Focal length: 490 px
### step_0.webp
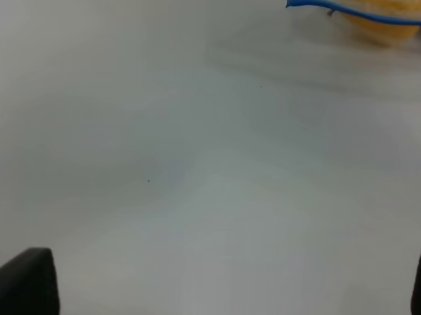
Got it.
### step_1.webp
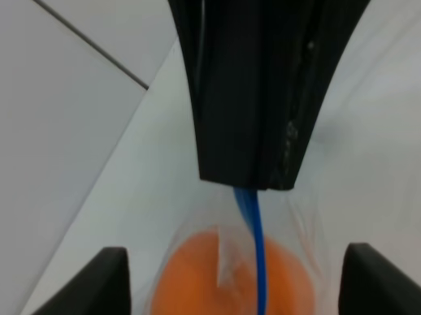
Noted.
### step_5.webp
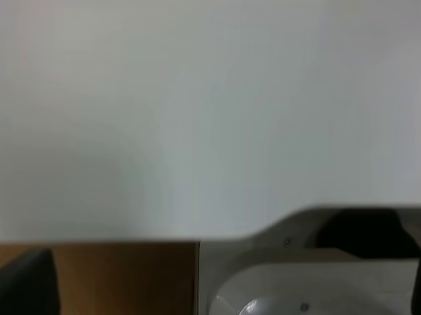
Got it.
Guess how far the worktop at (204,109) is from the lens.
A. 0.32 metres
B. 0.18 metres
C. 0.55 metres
A
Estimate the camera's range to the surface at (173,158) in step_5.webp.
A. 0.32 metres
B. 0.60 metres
A
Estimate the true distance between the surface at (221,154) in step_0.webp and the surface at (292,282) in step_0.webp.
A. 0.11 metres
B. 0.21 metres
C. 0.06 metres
A
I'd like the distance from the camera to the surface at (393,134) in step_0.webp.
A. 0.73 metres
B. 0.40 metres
B
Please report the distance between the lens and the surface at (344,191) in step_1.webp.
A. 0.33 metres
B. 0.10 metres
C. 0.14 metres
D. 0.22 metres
A
